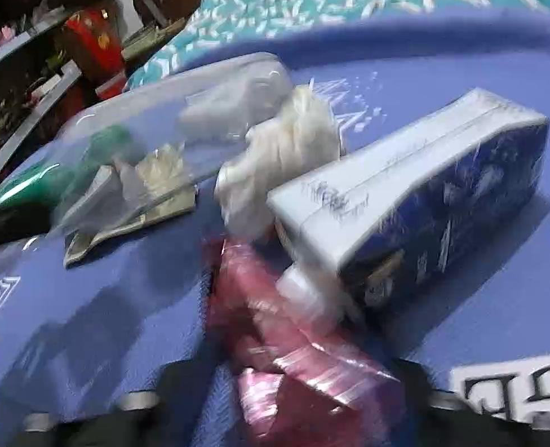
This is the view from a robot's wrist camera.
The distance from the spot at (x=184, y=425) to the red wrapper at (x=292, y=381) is 30 mm.
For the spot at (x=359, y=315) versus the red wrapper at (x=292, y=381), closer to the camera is the red wrapper at (x=292, y=381).
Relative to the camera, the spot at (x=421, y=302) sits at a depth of 128 mm.
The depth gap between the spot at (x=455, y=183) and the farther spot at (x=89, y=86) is 1626 mm.
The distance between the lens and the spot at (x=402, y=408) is 77 mm.
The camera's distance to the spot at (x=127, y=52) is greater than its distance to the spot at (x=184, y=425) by 1583 mm.
